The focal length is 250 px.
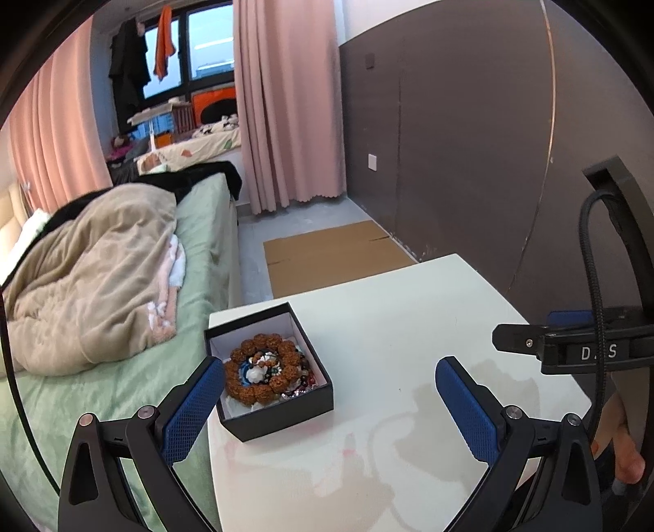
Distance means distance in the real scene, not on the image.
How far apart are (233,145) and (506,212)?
154.1 cm

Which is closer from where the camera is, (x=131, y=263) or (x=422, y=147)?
(x=131, y=263)

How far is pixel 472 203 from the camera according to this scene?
0.71 m

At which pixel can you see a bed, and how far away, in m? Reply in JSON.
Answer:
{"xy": [122, 380], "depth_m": 0.249}

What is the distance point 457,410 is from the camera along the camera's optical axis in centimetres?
7.8

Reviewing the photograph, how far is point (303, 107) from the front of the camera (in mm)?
1274

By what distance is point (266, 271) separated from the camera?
3.851ft

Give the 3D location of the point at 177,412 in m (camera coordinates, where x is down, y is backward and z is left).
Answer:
(0.042, -0.064, 0.050)

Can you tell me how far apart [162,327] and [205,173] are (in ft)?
3.30

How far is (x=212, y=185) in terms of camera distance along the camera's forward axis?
93.3cm

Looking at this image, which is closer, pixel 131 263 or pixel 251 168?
pixel 131 263

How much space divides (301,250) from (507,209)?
3.198 feet

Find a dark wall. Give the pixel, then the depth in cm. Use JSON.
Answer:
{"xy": [470, 143], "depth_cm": 62.5}

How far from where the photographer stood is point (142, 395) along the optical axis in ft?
0.78

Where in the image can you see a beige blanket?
(90, 278)

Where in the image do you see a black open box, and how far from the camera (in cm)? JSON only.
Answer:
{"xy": [286, 409], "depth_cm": 19.4}

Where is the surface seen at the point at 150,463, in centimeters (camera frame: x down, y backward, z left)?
(4.6, -4.0, 4.6)

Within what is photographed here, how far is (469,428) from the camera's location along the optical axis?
6.7 cm

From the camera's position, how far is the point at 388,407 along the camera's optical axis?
232mm

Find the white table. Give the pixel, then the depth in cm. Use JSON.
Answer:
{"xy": [392, 327], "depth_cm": 31.4}

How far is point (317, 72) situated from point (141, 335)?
5.278ft

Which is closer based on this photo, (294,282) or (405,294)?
(405,294)
